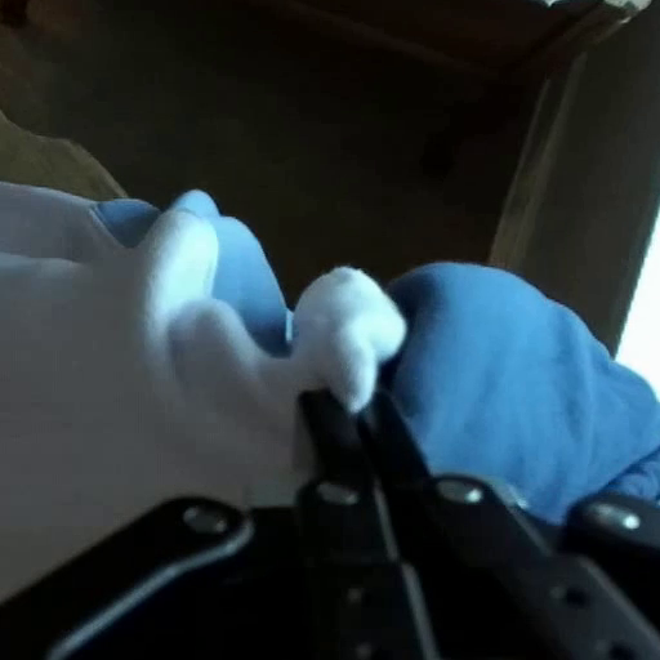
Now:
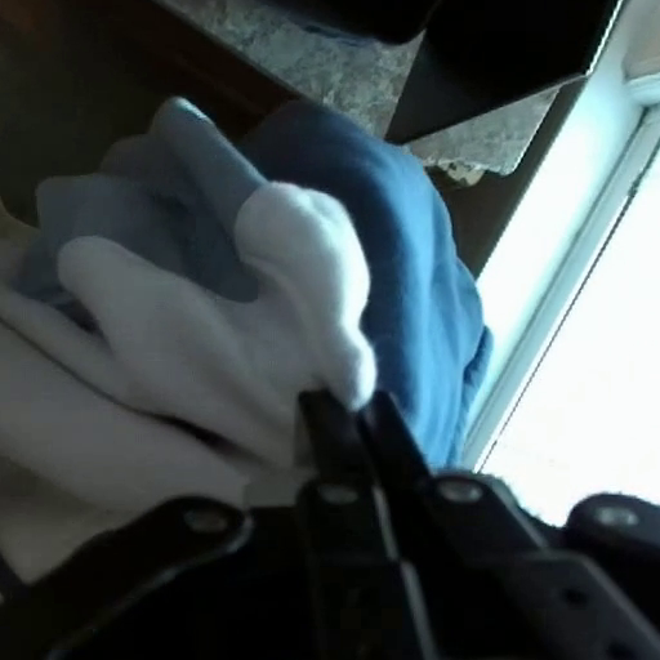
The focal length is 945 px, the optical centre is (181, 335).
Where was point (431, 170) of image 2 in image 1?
[581, 6]
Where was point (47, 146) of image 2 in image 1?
[115, 156]
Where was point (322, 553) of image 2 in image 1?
on the gripper
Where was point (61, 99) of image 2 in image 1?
[121, 101]
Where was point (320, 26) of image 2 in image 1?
out of view
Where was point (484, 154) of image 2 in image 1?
out of view
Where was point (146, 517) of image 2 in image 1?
on the gripper
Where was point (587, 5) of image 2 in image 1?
out of view
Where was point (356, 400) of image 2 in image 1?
on the gripper
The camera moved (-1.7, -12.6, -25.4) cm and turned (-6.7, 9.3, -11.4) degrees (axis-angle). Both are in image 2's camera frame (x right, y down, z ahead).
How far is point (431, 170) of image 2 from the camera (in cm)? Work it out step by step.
In image 1: (581, 6)
Lens distortion: small
Without the rotation = (581, 6) rotated by (6.7, -9.3, 11.4) degrees = (490, -28)
Disparity in y = -28 - 170 = -198 px
Pixels from centre = -28 - 335 = -363 px
Depth = (focal length * move down - pixels from centre * move ahead) / disparity = (945 * (-12.6) - (-363) * (-25.4)) / (-198) = (-11907 - 9220.2) / (-198) = -21127.2 / (-198) = 106.7 cm
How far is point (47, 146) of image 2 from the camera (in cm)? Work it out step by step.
In image 1: (115, 156)
Lens distortion: small
Without the rotation = (115, 156) rotated by (6.7, -9.3, 11.4) degrees = (5, 8)
Disparity in y = 8 - 146 = -138 px
Pixels from centre = 8 - 335 = -327 px
Depth = (focal length * move down - pixels from centre * move ahead) / disparity = (945 * (-12.6) - (-327) * (-25.4)) / (-138) = (-11907 - 8305.8) / (-138) = -20212.8 / (-138) = 146.5 cm
